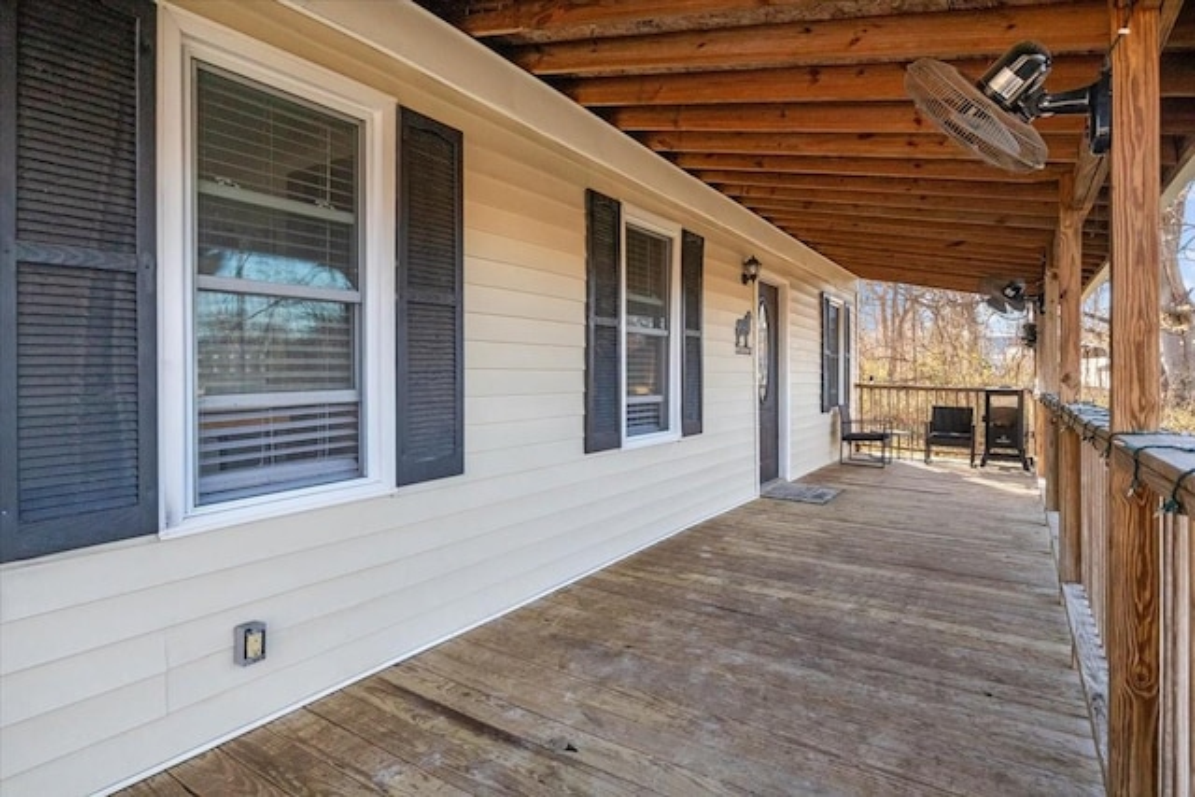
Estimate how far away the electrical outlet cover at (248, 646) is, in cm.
219.5
